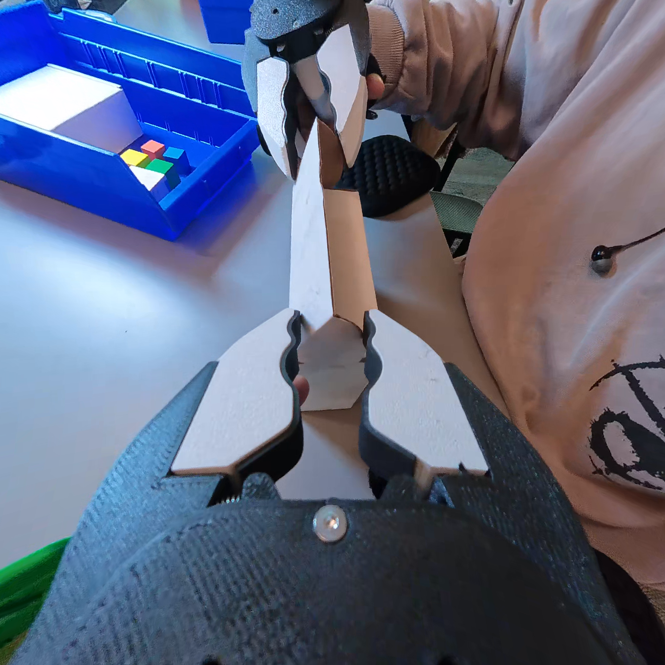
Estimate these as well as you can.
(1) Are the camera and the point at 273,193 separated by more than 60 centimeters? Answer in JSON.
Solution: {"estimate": false}
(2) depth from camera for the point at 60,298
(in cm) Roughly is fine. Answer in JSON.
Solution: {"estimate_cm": 27}
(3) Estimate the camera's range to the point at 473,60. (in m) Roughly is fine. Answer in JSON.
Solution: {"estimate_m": 0.32}
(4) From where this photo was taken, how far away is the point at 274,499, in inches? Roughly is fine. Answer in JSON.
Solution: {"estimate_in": 2}
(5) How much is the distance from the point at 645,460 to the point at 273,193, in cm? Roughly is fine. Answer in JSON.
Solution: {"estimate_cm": 46}
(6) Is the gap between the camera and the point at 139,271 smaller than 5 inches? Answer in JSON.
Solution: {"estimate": false}
